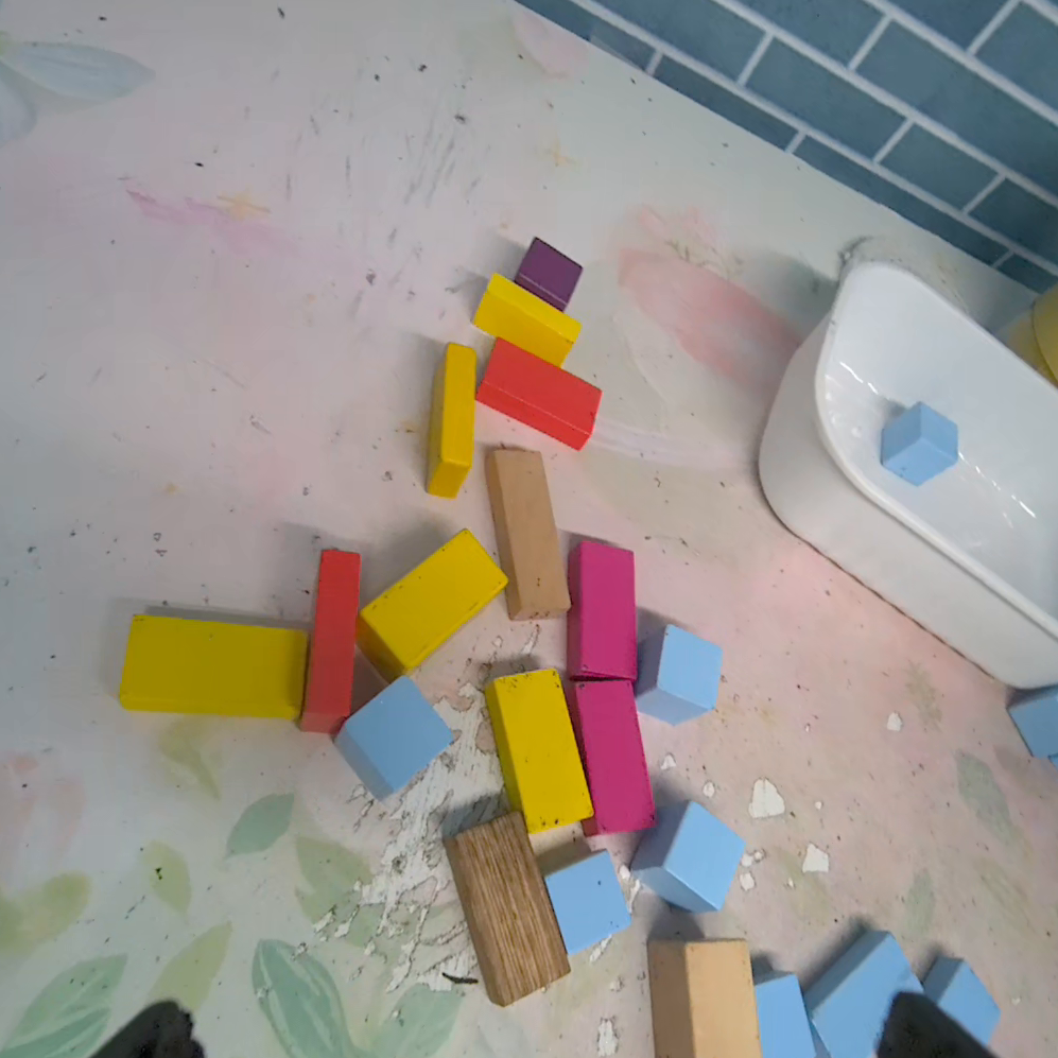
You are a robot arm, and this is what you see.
For the red block at pixel (334, 628) to end up at the light blue cube at pixel (680, 659), does it shift right or left? Return JSON. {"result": "right"}
Horizontally in the photo, is the path from the blue block at pixel (688, 859) to the red block at pixel (334, 628) to the right or to the left? Return JSON. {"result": "left"}
Is the width of the light blue cube at pixel (680, 659) smaller than 2cm? Return JSON. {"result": false}
To reach the light blue cube at pixel (680, 659), which vertical direction in the picture must the blue block at pixel (688, 859) travel? Return JSON. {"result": "up"}
Assuming the blue block at pixel (688, 859) stays put, should the red block at pixel (334, 628) be carried down or up in the picture to reach it? Return JSON. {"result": "down"}
